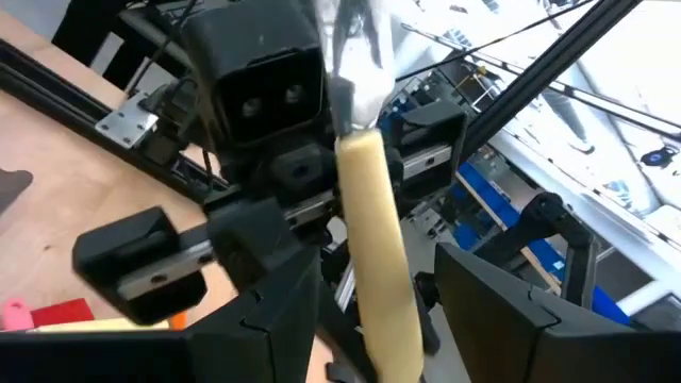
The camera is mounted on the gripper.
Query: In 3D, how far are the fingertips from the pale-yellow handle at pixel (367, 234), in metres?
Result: Close to 0.014 metres.
